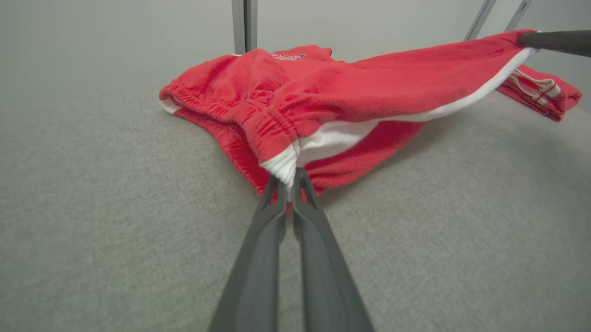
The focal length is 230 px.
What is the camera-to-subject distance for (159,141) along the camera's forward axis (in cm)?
19.1

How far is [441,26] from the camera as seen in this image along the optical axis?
2.947 ft

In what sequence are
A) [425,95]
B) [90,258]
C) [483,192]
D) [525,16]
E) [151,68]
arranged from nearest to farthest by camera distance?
[90,258] → [425,95] → [483,192] → [151,68] → [525,16]

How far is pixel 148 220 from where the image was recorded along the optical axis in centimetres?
13.8

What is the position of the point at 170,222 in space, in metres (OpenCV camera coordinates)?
(-0.077, 0.041, 0.138)

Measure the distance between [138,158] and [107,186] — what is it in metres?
0.030

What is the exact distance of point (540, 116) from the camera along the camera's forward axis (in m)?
0.298

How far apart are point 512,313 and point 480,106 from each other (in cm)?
25.0

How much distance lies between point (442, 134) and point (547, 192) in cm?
10.3

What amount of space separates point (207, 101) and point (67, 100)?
0.174 meters

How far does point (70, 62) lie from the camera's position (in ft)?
1.498

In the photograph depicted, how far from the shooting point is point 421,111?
15.6cm

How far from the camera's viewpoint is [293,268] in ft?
0.419

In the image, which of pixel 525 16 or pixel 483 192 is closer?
pixel 483 192

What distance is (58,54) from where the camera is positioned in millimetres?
439

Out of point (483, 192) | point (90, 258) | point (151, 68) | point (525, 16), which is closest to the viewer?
point (90, 258)

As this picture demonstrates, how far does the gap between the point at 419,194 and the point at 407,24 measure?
88.3cm

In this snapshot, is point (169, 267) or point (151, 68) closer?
point (169, 267)

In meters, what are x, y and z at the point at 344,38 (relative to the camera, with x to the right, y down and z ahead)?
(0.161, -0.390, 0.742)

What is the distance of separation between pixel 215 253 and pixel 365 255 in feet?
0.294

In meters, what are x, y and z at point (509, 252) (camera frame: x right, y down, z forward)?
(0.147, 0.066, 0.150)

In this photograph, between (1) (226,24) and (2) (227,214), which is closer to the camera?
(2) (227,214)

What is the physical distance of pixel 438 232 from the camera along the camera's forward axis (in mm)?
155
